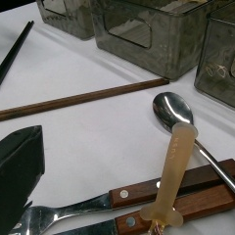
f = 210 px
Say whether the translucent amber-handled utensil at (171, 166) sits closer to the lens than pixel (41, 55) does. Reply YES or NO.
YES.

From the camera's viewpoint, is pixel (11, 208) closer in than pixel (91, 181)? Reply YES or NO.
YES.

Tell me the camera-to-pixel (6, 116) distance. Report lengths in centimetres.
About 22.5 cm.

